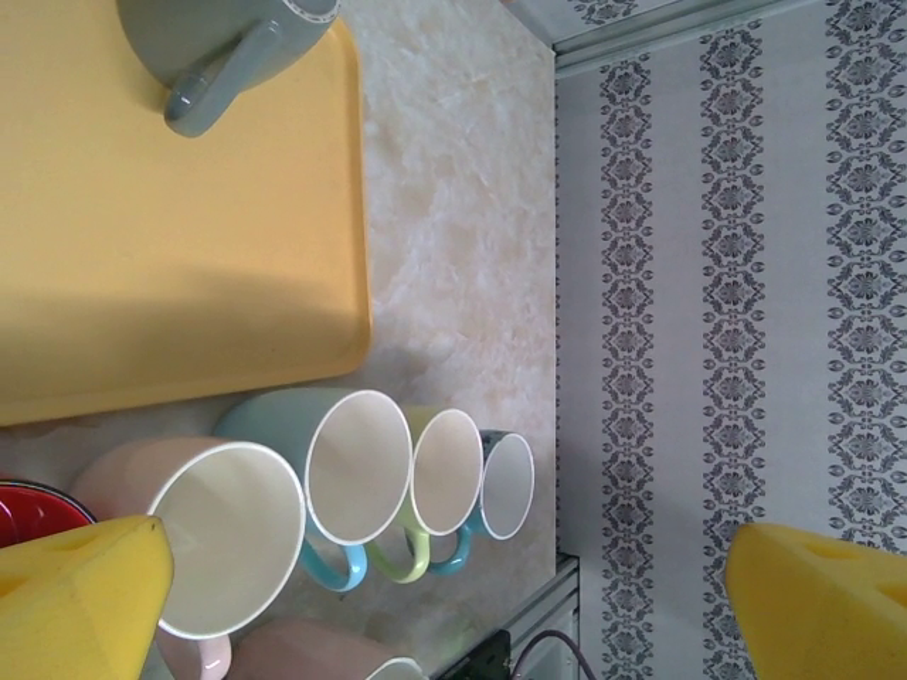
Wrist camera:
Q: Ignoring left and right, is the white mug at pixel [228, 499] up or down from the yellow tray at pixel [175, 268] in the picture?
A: Down
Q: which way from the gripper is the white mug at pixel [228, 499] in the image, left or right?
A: Left
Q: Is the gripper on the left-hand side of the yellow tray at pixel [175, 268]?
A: No
